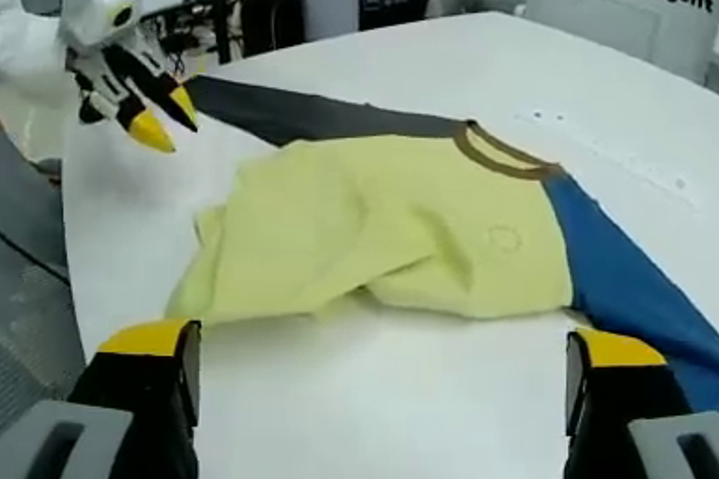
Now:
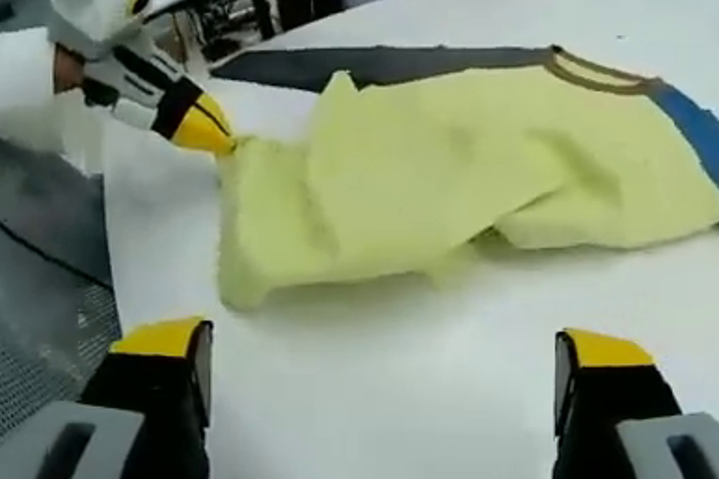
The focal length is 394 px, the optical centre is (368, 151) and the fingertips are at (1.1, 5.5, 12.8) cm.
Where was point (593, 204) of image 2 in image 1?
[450, 279]
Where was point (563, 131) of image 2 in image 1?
[439, 211]
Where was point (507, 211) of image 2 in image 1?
[378, 274]
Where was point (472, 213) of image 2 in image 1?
[348, 272]
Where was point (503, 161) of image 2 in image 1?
[386, 230]
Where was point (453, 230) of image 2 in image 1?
[334, 286]
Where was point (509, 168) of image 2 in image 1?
[389, 237]
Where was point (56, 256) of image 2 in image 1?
[2, 230]
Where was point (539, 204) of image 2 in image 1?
[407, 270]
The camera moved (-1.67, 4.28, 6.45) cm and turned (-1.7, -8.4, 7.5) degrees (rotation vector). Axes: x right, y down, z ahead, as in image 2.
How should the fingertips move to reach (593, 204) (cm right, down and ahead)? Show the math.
In image 1: (450, 279)
Lens distortion: too large to triangulate
Depth by eye ≈ 18.9 cm
Right of the camera ≈ 12.3 cm
Down from the camera ≈ 2.9 cm
From the fingertips = (right, down, depth) − fingertips = (12.3, 2.9, 18.9) − (1.1, 5.5, 12.8) = (11.2, -2.6, 6.1) cm
Would closing now pinch that exact spot? no
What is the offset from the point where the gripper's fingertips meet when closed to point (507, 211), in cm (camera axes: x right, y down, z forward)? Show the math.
In image 1: (378, 274)
Lens distortion: too large to triangulate
Depth by eye ≈ 19.1 cm
Right of the camera ≈ 7.1 cm
Down from the camera ≈ 3.1 cm
From the fingertips = (right, down, depth) − fingertips = (7.1, 3.1, 19.1) − (1.1, 5.5, 12.8) = (6.0, -2.4, 6.3) cm
Would closing now pinch that exact spot? no
